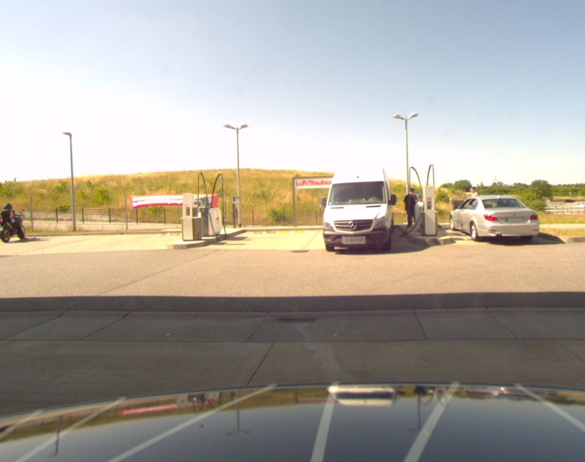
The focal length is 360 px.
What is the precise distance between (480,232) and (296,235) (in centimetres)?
750

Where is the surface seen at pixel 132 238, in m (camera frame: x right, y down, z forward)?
(-7.12, 0.25, 17.42)

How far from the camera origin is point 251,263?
9.97m

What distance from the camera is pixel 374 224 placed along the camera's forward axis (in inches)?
376

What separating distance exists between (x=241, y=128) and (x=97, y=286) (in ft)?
36.3

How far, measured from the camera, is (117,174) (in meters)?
54.9

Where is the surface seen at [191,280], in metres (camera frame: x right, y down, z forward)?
(-2.10, 1.04, 8.15)

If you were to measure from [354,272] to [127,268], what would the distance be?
6.02m

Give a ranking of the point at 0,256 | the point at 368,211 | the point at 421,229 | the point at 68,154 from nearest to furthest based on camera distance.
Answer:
the point at 368,211 → the point at 421,229 → the point at 0,256 → the point at 68,154

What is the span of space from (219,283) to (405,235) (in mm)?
7697

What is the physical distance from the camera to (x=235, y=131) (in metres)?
17.6

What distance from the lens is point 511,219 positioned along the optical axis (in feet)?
32.0

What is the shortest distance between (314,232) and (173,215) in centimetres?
2753

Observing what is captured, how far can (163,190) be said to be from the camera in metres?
46.9

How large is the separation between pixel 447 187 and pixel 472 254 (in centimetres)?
5774

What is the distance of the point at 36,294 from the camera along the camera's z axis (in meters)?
7.74

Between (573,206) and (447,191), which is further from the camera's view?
(573,206)

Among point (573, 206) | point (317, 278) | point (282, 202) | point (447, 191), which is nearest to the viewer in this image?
point (317, 278)

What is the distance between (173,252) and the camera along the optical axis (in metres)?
12.3

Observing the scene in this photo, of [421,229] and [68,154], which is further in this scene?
[68,154]

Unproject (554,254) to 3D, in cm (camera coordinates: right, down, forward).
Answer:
(709, 64, 881)

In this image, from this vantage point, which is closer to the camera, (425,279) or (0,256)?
(425,279)

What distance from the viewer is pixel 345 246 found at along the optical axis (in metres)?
9.77
